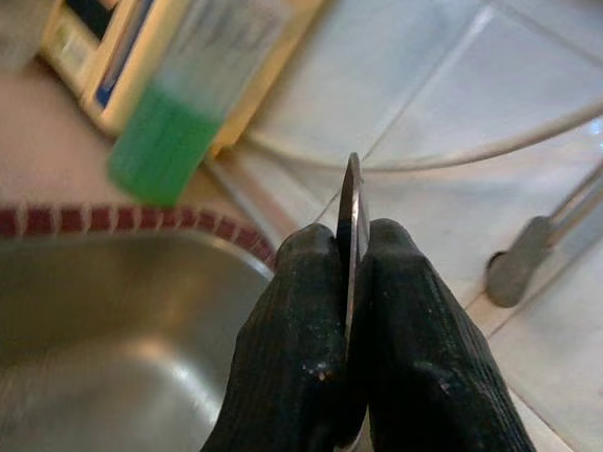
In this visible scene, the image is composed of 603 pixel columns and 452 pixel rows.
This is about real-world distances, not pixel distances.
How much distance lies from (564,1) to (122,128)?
1.174ft

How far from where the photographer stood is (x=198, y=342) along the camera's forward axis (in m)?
0.380

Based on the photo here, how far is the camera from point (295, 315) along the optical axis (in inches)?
2.40

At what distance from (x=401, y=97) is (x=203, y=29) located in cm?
19.9

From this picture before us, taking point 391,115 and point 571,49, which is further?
point 391,115

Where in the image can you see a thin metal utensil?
[353, 219]

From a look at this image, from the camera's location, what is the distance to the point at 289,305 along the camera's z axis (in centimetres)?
6.2

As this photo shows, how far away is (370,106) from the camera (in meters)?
0.399

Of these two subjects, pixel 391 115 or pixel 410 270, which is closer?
pixel 410 270

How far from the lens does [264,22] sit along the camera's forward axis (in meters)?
0.259

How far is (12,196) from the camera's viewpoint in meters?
0.243

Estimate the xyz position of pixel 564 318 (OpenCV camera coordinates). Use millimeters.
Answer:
(205, 72, 327)

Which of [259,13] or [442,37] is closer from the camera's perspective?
[259,13]

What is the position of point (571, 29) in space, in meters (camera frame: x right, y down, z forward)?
(0.211, -0.154, 0.322)

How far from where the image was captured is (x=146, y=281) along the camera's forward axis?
0.339 meters

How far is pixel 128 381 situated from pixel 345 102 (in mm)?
320

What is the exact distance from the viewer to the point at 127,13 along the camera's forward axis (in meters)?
0.296

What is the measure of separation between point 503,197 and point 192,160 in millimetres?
249
